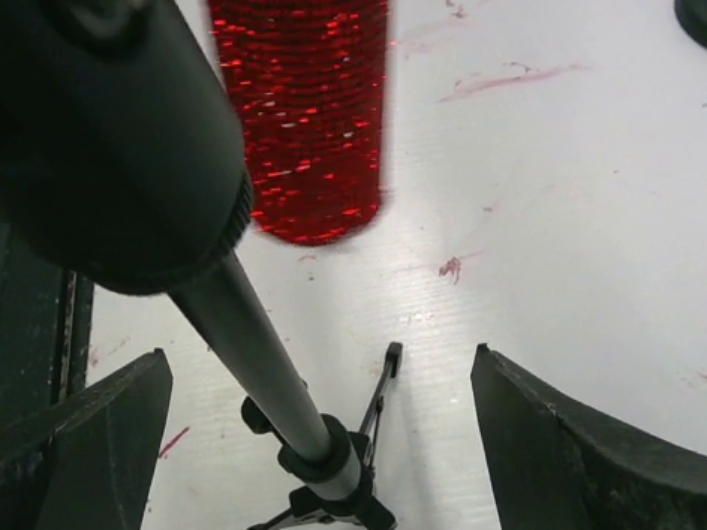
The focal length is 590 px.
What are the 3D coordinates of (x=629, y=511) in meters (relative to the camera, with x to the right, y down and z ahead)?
(0.032, 0.029, 0.067)

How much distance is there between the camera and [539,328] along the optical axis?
1.132 ft

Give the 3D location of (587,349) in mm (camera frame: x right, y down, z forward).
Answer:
(134, 49, 336)

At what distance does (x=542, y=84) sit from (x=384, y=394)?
25.7cm

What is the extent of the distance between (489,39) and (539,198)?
149 mm

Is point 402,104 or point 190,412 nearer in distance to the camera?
point 190,412

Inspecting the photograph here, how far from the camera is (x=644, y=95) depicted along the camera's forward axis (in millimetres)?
420

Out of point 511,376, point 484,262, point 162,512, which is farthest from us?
point 484,262

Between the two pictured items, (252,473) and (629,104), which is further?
(629,104)

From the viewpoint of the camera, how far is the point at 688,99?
41.4 centimetres

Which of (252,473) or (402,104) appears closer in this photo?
(252,473)

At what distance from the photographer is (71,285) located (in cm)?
39.2

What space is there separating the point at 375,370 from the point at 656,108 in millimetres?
271

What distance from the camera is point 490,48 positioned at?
0.455m

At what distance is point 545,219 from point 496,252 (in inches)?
1.59

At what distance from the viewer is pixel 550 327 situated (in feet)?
1.132

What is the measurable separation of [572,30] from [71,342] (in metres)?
0.425

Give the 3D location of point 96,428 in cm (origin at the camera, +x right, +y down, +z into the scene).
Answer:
(-4.6, 3.0, 10.4)

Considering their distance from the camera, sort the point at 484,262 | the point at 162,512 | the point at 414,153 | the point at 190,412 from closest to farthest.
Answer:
the point at 162,512 < the point at 190,412 < the point at 484,262 < the point at 414,153

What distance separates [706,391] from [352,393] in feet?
0.637

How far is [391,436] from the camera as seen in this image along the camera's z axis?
0.322m

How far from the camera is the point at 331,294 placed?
0.368 meters

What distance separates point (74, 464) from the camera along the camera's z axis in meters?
0.095
